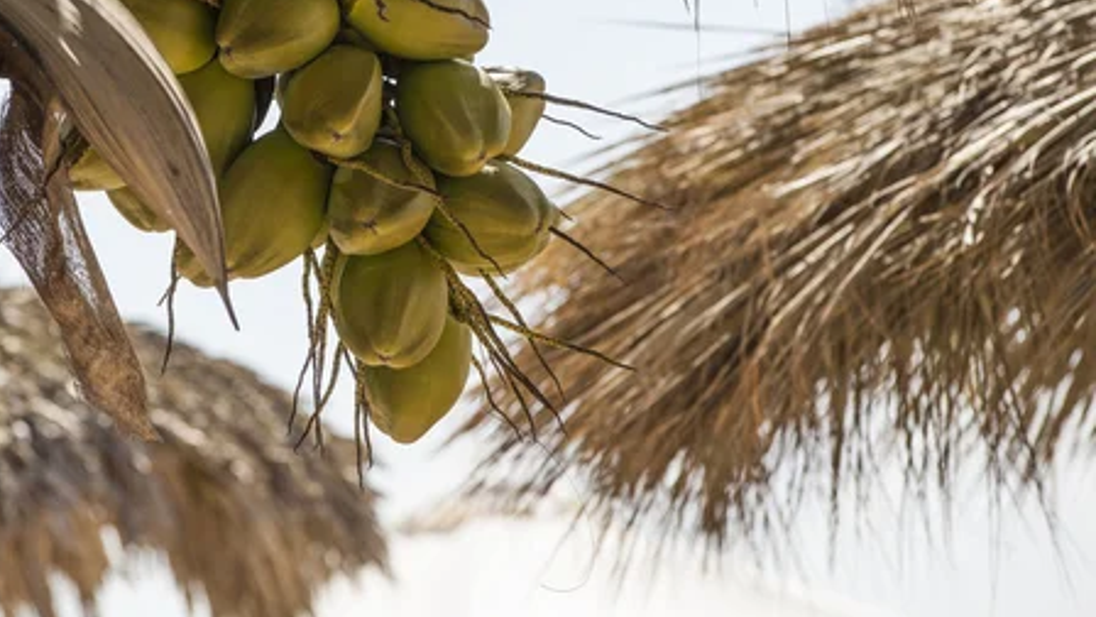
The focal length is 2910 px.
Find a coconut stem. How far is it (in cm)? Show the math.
Position in the image: (583, 182)
Endpoints: (500, 157), (676, 209)
Span in the image = sqrt((676 - 500)^2 + (209 - 157)^2) = 184 px
Physical span: about 23.0 cm
Distance from the camera = focal length * physical span / span in the image = 2910 * 23.0 / 184 = 363.8 cm
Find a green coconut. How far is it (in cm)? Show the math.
Position in the image: (272, 204)
Endpoints: (248, 275), (292, 138)
Span in the image = sqrt((292 - 248)^2 + (275 - 138)^2) = 144 px
Physical span: about 17.3 cm
Distance from the camera = focal length * physical span / span in the image = 2910 * 17.3 / 144 = 349.6 cm
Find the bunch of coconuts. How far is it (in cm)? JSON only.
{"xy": [346, 116], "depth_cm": 340.2}
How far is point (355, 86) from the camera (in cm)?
343.3
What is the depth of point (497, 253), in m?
3.523
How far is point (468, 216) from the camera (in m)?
3.509
